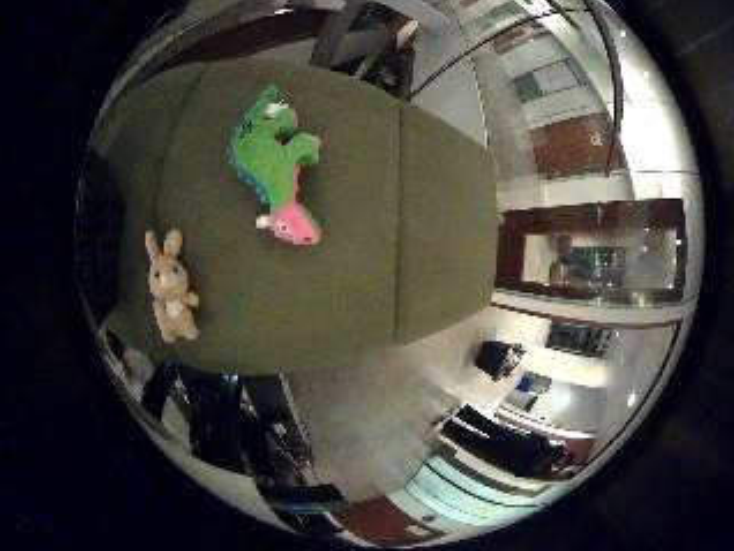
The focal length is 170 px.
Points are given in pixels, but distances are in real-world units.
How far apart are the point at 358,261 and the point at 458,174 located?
454mm

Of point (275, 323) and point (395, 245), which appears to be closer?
point (275, 323)

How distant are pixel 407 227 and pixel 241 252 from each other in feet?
1.22

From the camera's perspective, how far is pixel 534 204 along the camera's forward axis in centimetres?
106.8

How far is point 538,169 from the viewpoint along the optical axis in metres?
0.97

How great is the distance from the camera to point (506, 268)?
4.430 feet

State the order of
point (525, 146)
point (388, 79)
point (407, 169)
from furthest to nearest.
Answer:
1. point (388, 79)
2. point (525, 146)
3. point (407, 169)

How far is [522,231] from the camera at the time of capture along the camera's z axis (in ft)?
3.88

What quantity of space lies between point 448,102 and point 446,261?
292.2cm

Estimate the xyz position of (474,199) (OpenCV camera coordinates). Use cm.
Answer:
(39.9, -26.9, 52.4)

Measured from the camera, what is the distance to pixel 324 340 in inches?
15.27

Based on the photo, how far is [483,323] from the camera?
1.57 m

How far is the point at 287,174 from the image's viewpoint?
0.22 metres

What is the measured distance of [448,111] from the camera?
1623mm

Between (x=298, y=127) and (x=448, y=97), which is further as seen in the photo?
(x=448, y=97)

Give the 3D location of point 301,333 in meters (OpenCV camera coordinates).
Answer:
(-0.139, 0.125, 0.361)

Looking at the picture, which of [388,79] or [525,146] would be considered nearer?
[525,146]

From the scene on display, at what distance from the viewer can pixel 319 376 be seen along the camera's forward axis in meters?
0.92

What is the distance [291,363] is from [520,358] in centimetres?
210.5

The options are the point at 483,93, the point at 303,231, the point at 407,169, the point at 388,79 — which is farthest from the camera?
the point at 388,79

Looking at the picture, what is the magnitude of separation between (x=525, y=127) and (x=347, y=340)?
8.114ft

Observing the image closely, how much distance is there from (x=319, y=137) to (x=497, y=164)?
1998 millimetres

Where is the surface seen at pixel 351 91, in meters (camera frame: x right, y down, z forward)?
(-0.055, -0.444, 0.272)
